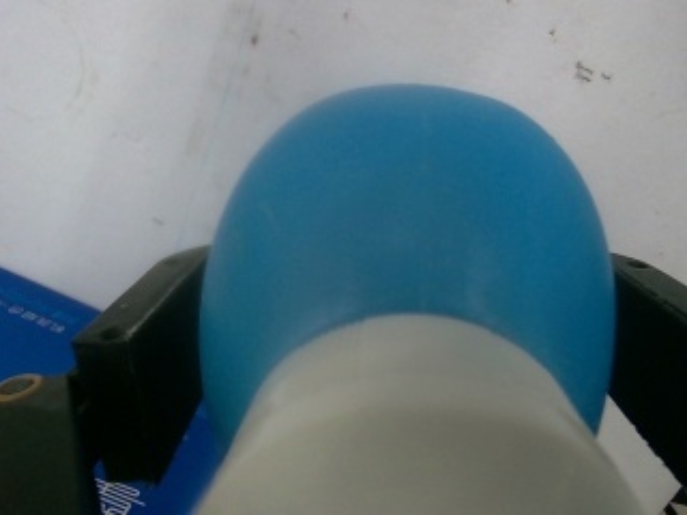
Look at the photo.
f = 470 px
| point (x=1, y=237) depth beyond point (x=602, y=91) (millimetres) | 40 |
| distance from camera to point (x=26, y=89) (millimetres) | 208 |
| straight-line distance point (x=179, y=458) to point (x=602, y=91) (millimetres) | 225 |
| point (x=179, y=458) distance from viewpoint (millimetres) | 178 |
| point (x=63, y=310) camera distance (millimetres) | 226 |
